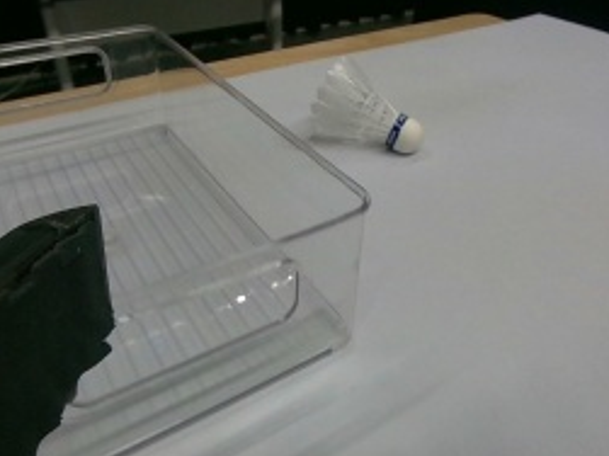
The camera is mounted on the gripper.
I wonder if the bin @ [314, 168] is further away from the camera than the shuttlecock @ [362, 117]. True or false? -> False
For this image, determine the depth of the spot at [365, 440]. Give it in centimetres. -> Approx. 20.7 centimetres
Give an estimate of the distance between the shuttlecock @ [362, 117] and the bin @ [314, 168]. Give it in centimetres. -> Approx. 16.0 centimetres
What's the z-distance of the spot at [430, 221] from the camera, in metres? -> Approx. 0.319 metres
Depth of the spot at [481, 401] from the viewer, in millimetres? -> Approx. 221 millimetres
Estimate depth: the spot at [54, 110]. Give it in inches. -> Approx. 15.7 inches
